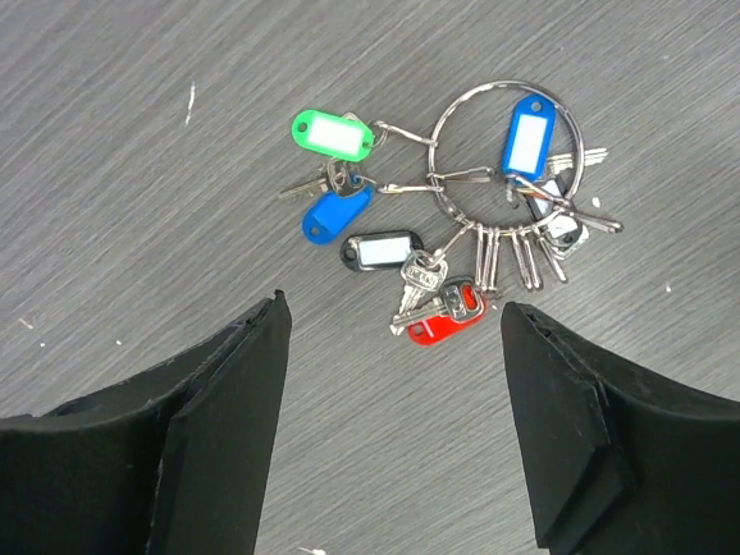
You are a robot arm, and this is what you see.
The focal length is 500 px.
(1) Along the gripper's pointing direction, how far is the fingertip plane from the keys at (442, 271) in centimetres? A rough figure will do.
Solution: 9
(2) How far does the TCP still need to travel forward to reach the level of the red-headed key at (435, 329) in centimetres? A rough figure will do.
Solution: 7
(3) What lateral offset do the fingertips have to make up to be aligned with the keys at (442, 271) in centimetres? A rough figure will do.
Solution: 2 to the right
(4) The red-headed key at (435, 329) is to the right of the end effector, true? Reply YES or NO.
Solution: YES
